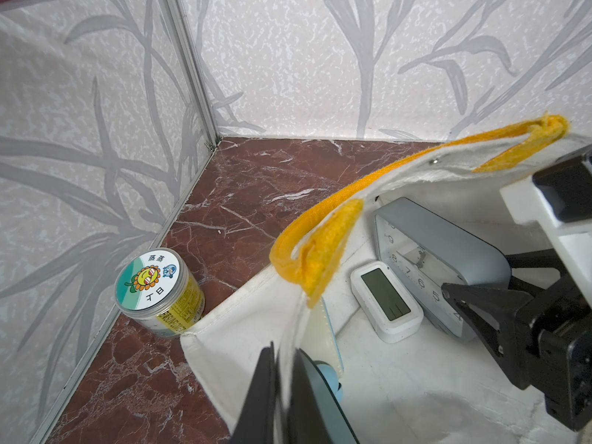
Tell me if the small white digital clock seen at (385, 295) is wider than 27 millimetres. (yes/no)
Yes
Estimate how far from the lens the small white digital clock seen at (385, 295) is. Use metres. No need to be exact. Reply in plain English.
The small white digital clock seen at (385, 295) lies at roughly 0.30 metres from the camera.
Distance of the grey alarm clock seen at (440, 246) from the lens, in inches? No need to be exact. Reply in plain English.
Along the camera's viewing axis, the grey alarm clock seen at (440, 246) is 9 inches out.
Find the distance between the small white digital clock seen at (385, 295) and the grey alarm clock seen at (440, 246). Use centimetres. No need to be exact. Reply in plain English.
The segment joining the small white digital clock seen at (385, 295) and the grey alarm clock seen at (440, 246) has a length of 10 centimetres.
